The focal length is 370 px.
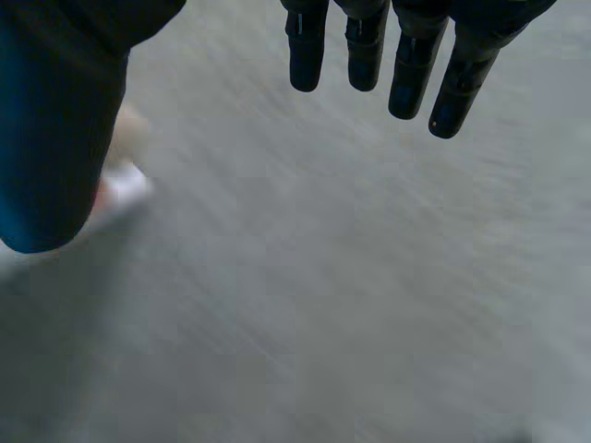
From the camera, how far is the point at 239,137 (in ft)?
2.06

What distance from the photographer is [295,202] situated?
25.99 inches

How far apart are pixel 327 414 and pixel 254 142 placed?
582 mm

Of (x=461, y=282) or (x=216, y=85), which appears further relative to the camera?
(x=461, y=282)

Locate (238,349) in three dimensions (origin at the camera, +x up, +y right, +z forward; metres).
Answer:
(-0.259, -0.106, 0.718)

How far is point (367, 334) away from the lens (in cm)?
73.1

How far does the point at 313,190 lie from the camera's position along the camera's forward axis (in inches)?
25.89

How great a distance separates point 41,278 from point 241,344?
1.278 feet

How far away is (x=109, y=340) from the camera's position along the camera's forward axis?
69.6 cm

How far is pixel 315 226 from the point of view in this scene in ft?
2.21

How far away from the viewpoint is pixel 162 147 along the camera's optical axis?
2.042ft

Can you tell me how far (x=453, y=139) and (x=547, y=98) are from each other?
185 millimetres

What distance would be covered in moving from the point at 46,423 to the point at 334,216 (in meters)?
0.71

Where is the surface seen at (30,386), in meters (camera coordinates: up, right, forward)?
(-0.330, -0.515, 0.708)

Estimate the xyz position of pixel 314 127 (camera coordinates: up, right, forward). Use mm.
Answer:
(158, 38, 633)

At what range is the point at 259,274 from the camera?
68.6 centimetres

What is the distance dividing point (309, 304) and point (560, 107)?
0.59 meters

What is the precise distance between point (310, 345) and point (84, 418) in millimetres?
485

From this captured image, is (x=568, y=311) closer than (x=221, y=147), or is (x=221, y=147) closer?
(x=221, y=147)

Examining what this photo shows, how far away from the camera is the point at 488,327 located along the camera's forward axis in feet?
2.45
